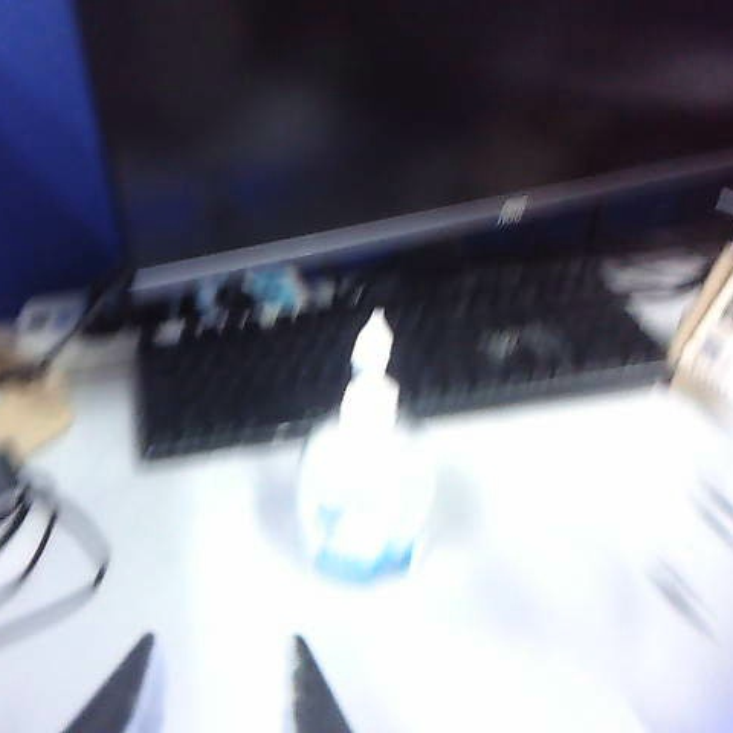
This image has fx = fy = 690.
Q1. pointing line of jaws within 20 mm of the dark monitor located at 293,130
Return a boolean.
A1. True

Q2. How far is the dark monitor located at 293,130 from me, looking through this camera? Reply in plain English.
A2. Around 460 mm.

